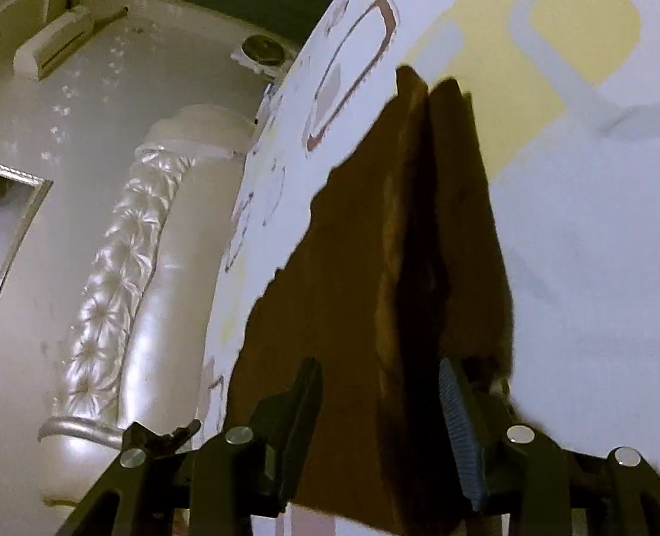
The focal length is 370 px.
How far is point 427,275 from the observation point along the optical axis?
0.154 meters

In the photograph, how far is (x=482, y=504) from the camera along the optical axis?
60 mm

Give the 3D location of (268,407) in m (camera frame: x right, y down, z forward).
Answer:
(-0.017, 0.037, 0.092)

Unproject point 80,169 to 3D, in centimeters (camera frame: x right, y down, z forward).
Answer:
(-130.9, -49.9, 152.1)

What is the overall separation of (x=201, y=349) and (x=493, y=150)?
1143 mm

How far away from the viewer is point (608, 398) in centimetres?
7.5

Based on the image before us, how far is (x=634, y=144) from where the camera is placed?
0.082 meters

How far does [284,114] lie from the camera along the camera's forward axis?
3.163ft

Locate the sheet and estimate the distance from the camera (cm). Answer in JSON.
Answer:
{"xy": [650, 277], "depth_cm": 7.1}

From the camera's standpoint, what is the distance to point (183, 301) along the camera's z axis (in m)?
1.197

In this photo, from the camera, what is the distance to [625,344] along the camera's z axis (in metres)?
0.074

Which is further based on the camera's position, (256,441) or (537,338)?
(537,338)

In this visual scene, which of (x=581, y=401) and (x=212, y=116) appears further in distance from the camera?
(x=212, y=116)

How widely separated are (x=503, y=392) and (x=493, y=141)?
0.114m

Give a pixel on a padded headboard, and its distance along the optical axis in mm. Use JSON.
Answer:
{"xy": [144, 247], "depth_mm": 1284}

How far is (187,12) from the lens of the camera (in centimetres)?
202.2

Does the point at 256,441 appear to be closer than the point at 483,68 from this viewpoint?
Yes

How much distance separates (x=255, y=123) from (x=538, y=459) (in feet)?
6.319

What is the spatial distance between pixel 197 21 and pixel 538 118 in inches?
110.54
